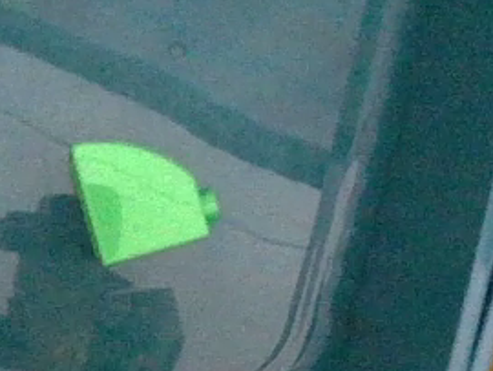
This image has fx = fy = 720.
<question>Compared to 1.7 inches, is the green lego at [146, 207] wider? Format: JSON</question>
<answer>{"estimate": false}</answer>
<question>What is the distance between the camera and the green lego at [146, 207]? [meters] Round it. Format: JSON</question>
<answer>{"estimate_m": 0.19}</answer>
